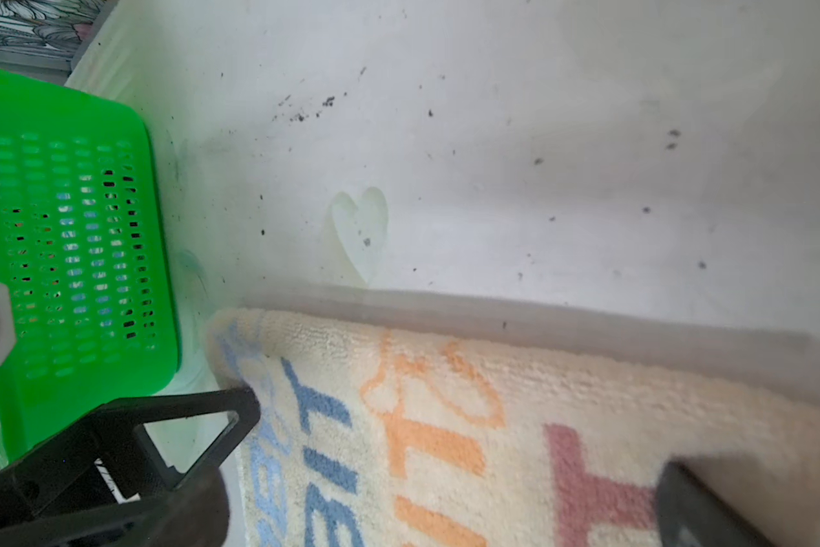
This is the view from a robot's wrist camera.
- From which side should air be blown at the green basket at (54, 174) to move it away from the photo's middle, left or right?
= right
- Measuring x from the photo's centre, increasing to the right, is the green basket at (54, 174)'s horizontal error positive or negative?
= negative
